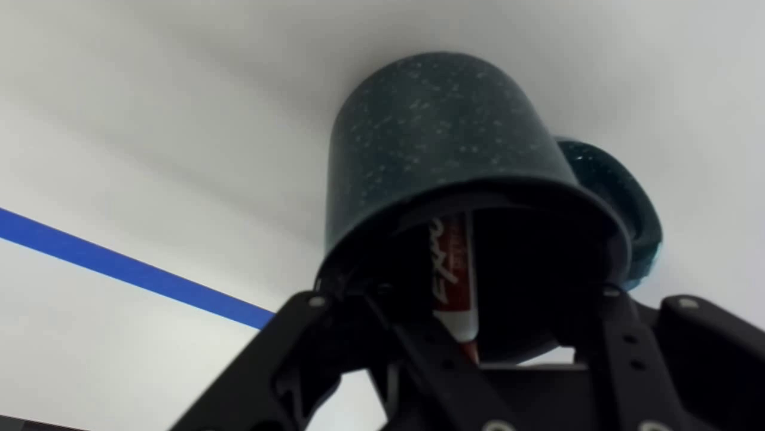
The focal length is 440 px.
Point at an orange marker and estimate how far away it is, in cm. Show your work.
Location: (456, 270)
Edge pixels: (431, 289), (475, 287)
Apparent size = √((475 - 431)² + (289 - 287)²) = 44 px
Real size ≈ 1.4 cm
Distance from the camera = focal length · real size / apparent size = 440 · 1.4 / 44 = 14.0 cm
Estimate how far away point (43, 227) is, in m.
0.227
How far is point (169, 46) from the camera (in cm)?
16.7
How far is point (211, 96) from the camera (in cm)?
18.2
